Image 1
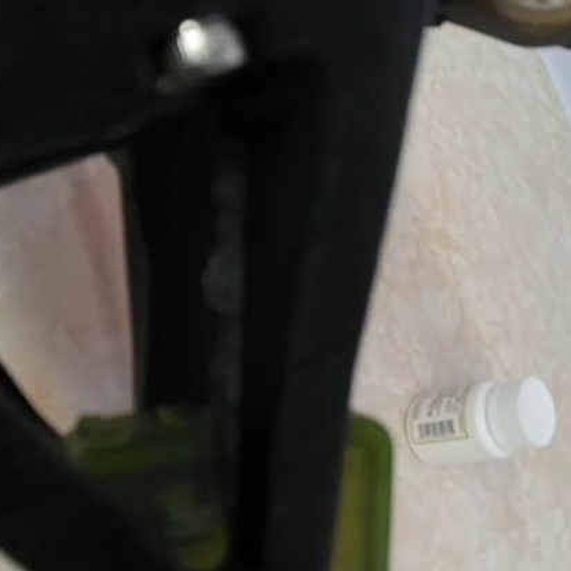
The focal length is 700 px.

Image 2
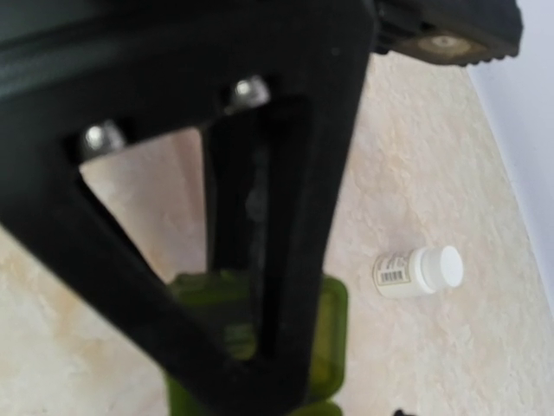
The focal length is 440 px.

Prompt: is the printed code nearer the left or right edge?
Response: Right.

